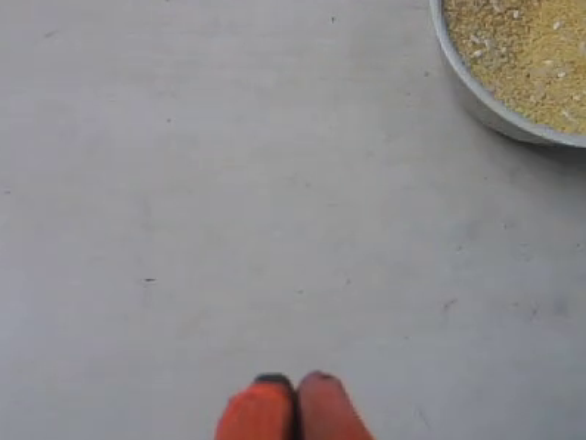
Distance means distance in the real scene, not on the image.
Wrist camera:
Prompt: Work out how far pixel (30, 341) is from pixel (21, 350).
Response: 0.5cm

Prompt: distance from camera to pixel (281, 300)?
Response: That's 31.2cm.

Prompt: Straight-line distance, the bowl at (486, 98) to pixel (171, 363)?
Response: The distance is about 16.6cm.

